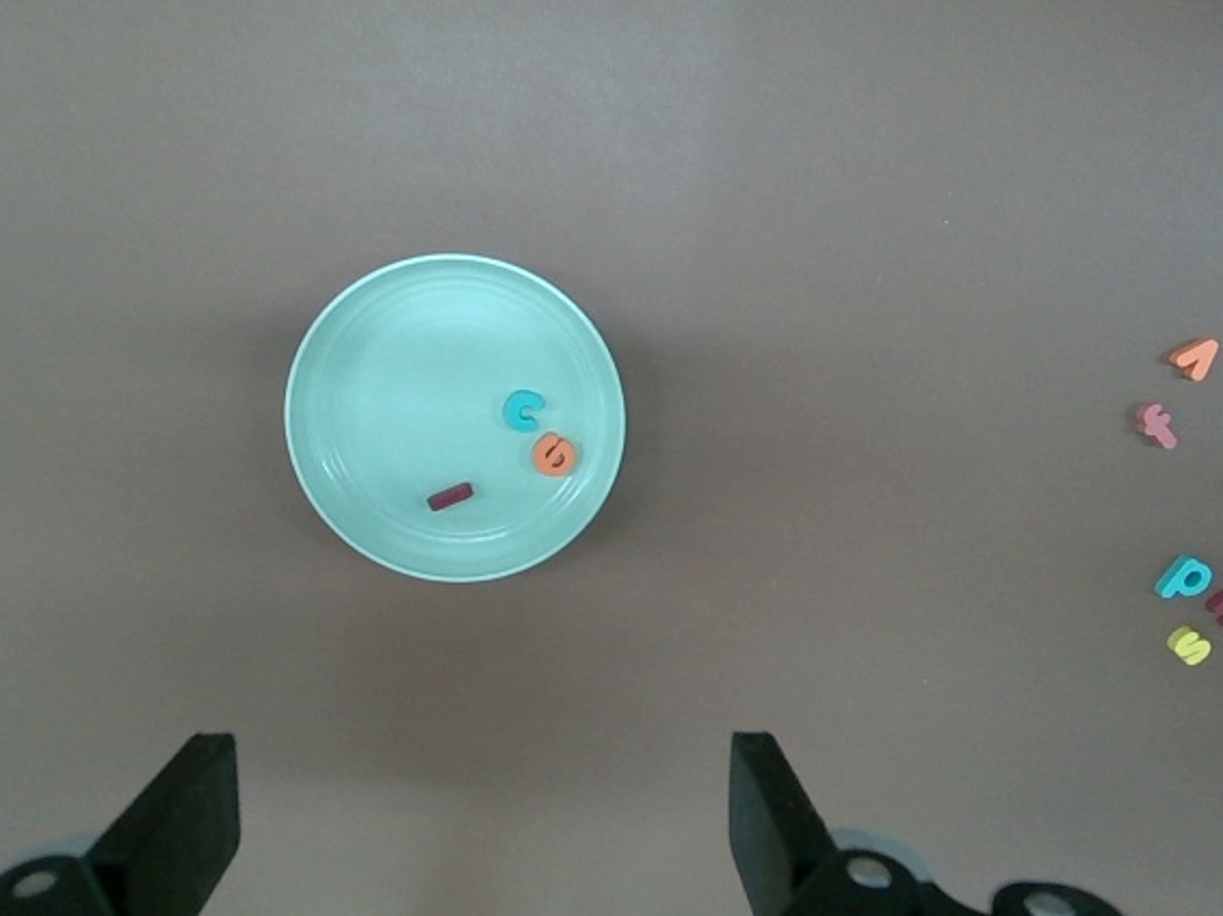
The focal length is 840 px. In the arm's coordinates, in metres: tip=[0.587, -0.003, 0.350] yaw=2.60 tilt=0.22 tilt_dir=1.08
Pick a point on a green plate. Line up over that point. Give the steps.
Green plate: at (410, 364)
Spot straight below the gripper: (514, 361)
Gap right in the image ~ -0.062 m
Gap up in the image ~ -0.001 m
Image right, in the arm's axes = (cos(yaw), sin(yaw)) = (cos(2.60), sin(2.60)) = (-0.857, 0.516)
Image up, in the arm's axes = (-sin(yaw), cos(yaw)) = (-0.516, -0.857)
Move = gap right * image right + gap up * image up = -0.062 * (-0.857, 0.516) + (-0.001) * (-0.516, -0.857) = (0.054, -0.031) m
New position = tip + move = (0.587, -0.003) + (0.054, -0.031) = (0.641, -0.034) m
Length of the move = sqrt(0.054**2 + (-0.031)**2) = 0.062 m
Lined up to begin with (within 0.02 m)? 0.062 >= 0.02, so no
